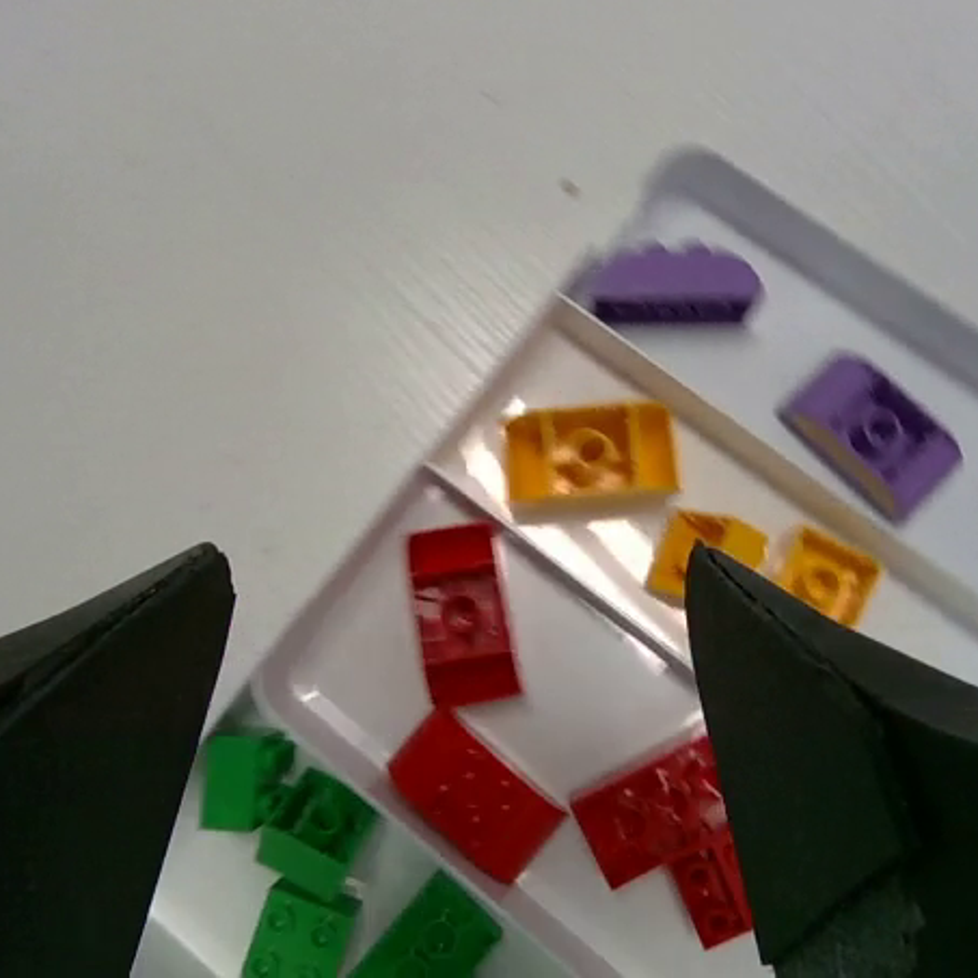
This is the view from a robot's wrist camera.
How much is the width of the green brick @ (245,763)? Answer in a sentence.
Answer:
I'd say 27mm.
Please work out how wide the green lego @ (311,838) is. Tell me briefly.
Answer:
Somewhere near 31mm.
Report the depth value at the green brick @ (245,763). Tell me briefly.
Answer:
Roughly 294mm from the viewpoint.
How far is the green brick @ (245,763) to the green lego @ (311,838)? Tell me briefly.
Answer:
roughly 35mm
